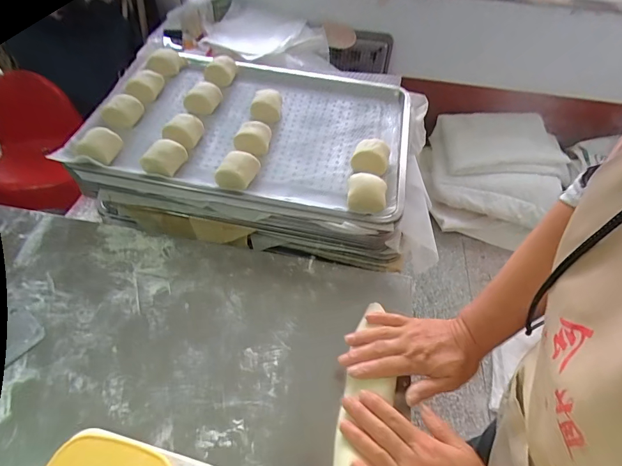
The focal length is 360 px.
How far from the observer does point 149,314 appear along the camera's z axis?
1.751 feet

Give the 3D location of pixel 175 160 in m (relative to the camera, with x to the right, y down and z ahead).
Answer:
(-0.229, -0.123, 0.613)

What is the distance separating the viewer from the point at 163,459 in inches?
15.90

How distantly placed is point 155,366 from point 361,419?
279 millimetres

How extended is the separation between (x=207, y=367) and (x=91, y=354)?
16.1 cm

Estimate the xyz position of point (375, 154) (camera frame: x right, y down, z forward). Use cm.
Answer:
(11.1, -13.5, 62.4)

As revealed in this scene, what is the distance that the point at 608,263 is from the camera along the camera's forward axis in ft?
0.68

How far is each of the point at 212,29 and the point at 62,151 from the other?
50.18 inches

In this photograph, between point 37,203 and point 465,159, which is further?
point 465,159

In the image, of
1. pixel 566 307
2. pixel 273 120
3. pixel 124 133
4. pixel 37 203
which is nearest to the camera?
pixel 566 307

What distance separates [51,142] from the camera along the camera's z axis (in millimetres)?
1514

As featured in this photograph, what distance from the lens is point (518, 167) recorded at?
1.57 m

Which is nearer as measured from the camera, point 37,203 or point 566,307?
point 566,307

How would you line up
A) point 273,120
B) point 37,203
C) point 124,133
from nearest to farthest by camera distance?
point 124,133 → point 273,120 → point 37,203

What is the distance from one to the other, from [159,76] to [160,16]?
44.37 inches

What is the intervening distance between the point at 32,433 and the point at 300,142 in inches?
23.03

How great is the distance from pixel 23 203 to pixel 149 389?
1368 mm

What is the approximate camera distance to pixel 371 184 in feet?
1.89

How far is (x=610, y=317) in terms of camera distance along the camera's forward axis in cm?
19.2

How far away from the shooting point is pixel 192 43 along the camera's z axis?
1452 mm

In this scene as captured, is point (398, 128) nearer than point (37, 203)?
Yes

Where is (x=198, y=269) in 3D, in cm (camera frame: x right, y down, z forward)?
(-18.1, 5.8, 58.3)

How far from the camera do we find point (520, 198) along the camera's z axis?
1.51 m
